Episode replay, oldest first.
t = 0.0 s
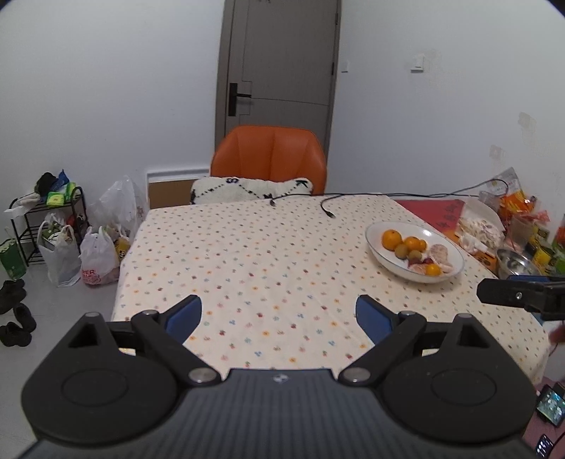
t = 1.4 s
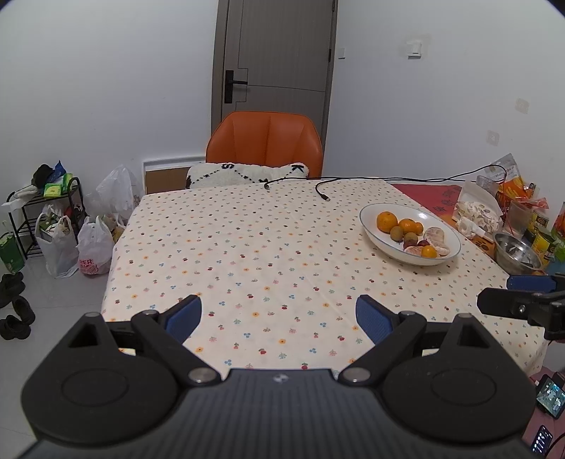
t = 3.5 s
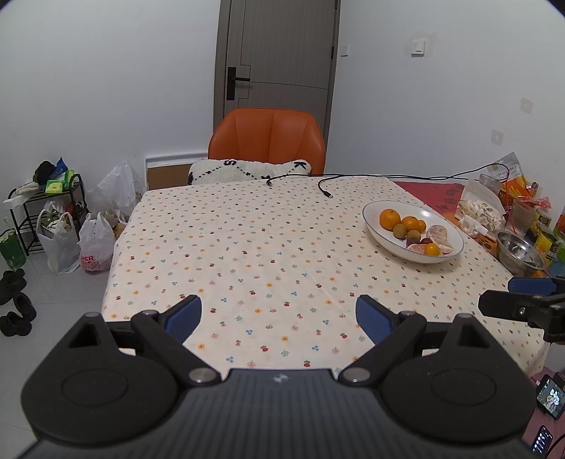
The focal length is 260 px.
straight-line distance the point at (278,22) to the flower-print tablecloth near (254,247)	177.3 centimeters
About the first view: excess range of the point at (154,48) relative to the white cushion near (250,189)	23.1 centimeters
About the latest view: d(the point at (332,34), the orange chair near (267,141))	128.4 centimeters
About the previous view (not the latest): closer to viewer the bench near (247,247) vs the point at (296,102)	The bench near (247,247)
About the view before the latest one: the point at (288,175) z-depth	98.6 centimeters
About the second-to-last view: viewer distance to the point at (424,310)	31.5 centimeters
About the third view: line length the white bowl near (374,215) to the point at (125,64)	173.8 centimeters
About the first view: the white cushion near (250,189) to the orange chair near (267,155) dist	19.7 centimeters
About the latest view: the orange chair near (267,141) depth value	106.3 centimeters
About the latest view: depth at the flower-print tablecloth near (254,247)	41.1 centimeters
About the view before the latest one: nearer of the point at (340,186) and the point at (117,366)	The point at (117,366)
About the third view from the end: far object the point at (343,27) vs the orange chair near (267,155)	The point at (343,27)
